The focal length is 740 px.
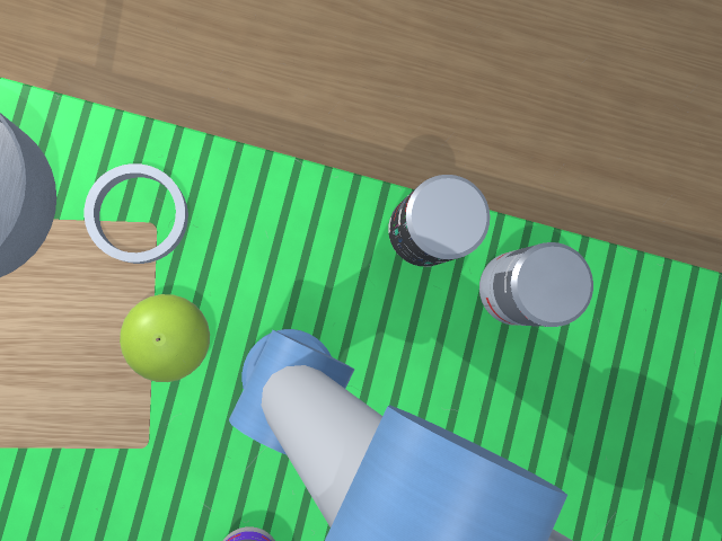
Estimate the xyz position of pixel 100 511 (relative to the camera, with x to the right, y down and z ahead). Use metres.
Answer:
(-0.247, 0.229, 0.694)

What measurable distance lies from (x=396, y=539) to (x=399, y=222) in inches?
18.10

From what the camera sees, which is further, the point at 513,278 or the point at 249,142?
the point at 249,142

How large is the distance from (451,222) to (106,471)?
40.1cm

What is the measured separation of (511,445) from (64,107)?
1.817 ft

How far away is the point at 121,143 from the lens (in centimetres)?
71.6

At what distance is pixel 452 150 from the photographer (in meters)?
1.372

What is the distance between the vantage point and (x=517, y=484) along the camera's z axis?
22.5cm

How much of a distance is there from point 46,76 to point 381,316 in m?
0.897

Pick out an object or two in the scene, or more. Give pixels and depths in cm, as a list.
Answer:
- can [537,285]: 64.1 cm

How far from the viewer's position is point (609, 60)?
1.416m

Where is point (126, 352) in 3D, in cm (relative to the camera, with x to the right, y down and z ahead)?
(-20.6, 7.2, 64.5)

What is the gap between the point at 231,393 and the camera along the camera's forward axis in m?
0.714

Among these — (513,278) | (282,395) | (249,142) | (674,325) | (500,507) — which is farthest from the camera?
(249,142)

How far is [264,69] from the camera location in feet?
4.399

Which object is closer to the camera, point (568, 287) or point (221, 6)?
point (568, 287)

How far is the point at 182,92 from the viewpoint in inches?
52.03

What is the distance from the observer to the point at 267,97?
52.70 inches
